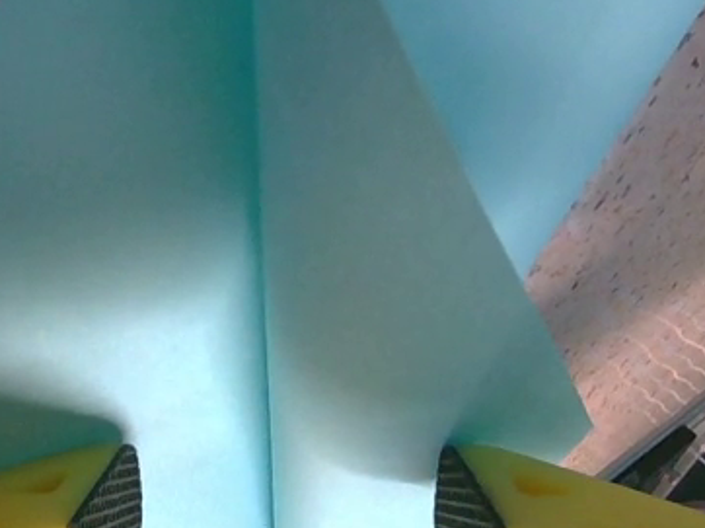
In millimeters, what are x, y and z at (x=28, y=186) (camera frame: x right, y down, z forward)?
(-26, -6, 59)

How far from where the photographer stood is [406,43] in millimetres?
79

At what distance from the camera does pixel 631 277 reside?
8.01 inches

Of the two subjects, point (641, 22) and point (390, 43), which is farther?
point (641, 22)

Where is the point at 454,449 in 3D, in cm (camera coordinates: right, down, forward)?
(1.1, 2.1, 8.9)

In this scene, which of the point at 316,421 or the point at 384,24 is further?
the point at 316,421

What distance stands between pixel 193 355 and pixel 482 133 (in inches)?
1.85

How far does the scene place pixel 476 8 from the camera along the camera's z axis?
8.4 cm

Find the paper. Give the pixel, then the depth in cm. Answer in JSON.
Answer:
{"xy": [158, 125], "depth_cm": 6.3}

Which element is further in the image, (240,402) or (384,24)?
(240,402)

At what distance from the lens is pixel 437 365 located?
0.092 metres

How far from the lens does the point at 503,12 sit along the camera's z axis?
0.287ft

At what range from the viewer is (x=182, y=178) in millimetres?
69

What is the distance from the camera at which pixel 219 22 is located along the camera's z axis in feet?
0.200

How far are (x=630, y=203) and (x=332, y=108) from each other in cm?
11.1

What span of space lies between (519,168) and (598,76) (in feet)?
0.059

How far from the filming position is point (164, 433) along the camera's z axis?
0.095 metres
